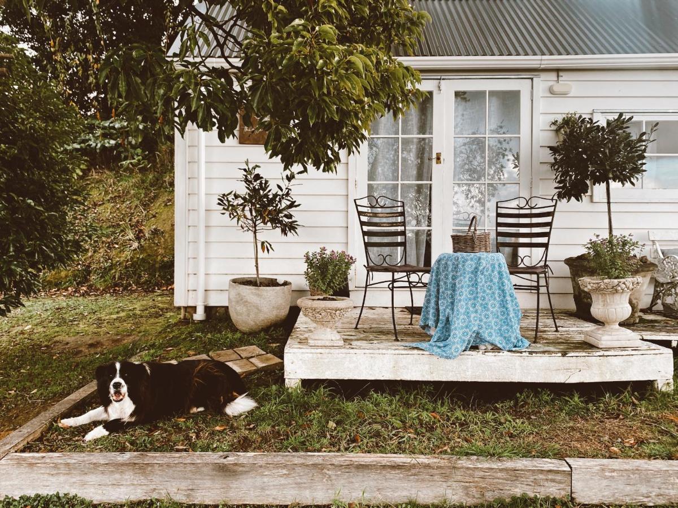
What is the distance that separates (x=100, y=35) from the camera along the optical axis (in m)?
3.56

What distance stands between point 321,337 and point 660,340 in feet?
9.08

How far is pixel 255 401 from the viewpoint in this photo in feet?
8.87

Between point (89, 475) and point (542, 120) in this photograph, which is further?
point (542, 120)

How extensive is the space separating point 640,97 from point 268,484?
199 inches

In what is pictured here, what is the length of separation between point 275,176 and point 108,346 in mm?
2364

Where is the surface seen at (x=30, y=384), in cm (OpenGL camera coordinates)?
(-231, -97, -321)

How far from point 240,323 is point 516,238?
9.81 feet

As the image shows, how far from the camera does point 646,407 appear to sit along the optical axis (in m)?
2.68

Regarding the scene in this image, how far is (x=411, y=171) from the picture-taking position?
15.2 ft

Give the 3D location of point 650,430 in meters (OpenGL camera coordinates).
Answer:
(1.76, -1.00, -2.43)

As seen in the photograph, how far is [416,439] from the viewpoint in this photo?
230 cm

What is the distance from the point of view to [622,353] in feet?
8.98

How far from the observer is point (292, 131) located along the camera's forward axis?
2158 mm

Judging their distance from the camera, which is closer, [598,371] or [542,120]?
[598,371]

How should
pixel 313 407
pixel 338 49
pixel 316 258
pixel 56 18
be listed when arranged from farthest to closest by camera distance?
pixel 56 18 → pixel 316 258 → pixel 313 407 → pixel 338 49

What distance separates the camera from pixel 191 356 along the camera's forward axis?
12.1 feet

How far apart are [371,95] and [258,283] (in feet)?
7.63

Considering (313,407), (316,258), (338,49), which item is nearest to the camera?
(338,49)

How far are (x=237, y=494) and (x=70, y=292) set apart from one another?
245 inches

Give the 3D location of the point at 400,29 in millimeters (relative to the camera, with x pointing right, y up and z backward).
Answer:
(397, 1459, -2783)

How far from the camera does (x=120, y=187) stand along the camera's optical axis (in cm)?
862

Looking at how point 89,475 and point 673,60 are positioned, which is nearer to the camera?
point 89,475
